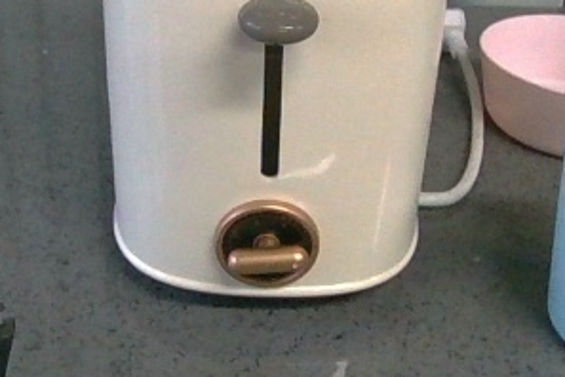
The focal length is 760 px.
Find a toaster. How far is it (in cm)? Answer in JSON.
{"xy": [276, 8], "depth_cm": 22.6}
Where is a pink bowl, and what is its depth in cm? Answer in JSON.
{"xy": [554, 71], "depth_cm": 48.9}
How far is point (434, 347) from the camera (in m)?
0.29
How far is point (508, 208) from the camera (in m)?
0.38
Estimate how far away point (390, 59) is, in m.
0.26
